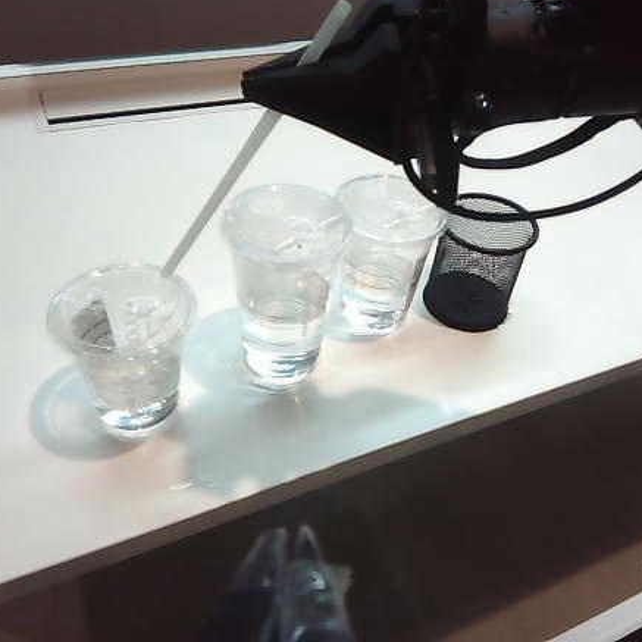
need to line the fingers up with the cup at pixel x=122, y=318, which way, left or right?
Left.

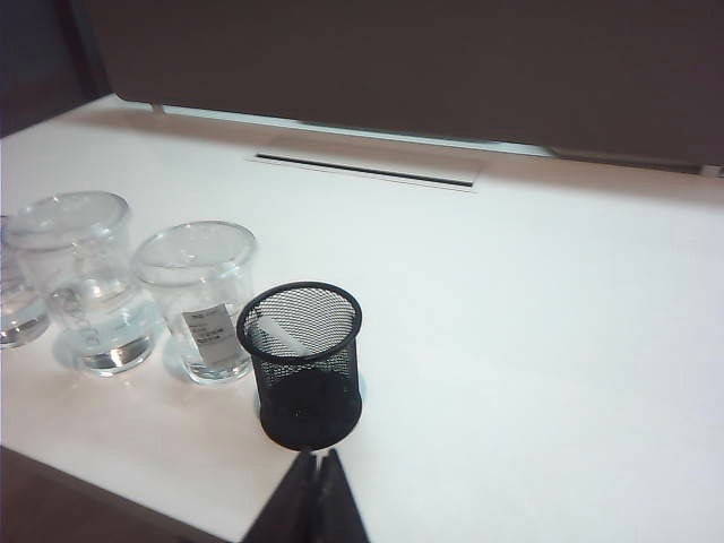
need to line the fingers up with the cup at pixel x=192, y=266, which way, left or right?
Left.

